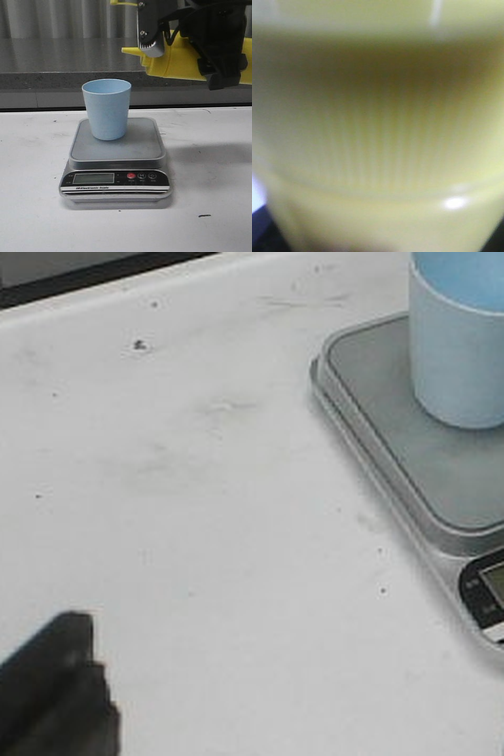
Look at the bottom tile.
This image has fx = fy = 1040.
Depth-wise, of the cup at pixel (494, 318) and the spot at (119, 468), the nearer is the cup at pixel (494, 318).
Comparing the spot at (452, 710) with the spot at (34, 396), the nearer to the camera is the spot at (452, 710).
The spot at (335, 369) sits 51.4 centimeters from the camera.
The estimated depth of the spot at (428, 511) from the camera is 45.6 centimeters.
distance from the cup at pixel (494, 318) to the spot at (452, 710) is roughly 16.3 centimeters
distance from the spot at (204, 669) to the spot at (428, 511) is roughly 11.9 centimeters
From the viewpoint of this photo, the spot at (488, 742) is 42.4 centimeters away.
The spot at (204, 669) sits 45.0 centimeters from the camera.
